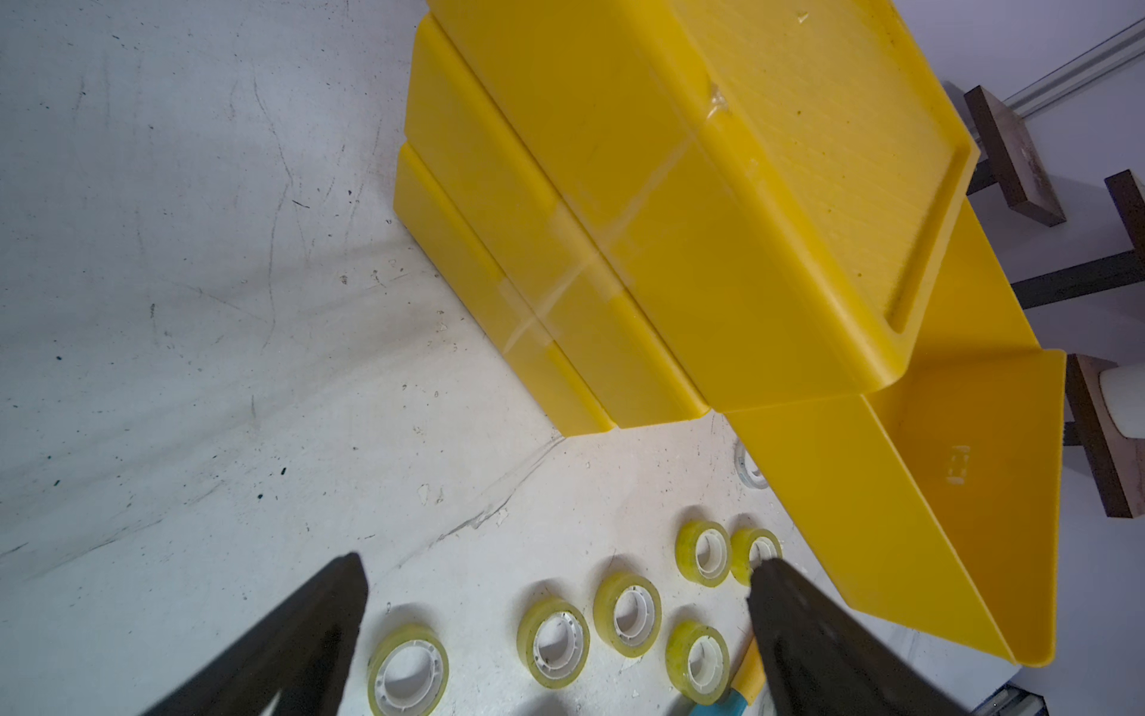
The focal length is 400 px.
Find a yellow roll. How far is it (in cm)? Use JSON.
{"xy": [626, 605], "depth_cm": 30.5}
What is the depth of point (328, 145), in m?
0.29
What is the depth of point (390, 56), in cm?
32.5
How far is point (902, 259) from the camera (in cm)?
14.9
